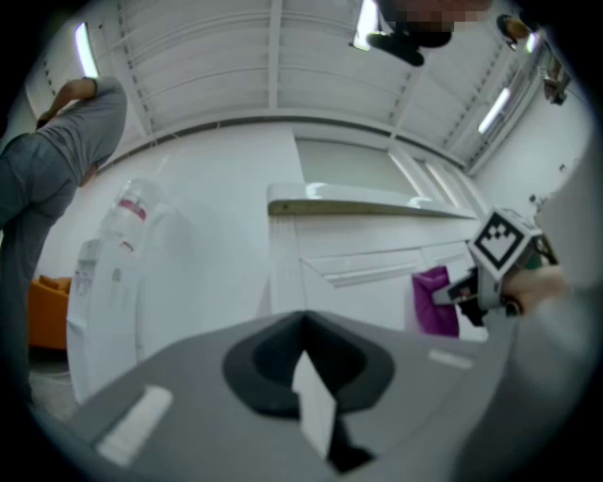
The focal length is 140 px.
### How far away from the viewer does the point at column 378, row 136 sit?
About 177.7 centimeters

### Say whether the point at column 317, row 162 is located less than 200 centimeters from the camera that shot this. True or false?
True

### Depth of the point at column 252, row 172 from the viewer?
About 103.4 centimeters

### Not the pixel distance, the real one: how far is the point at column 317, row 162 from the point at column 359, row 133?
About 103.0 centimeters

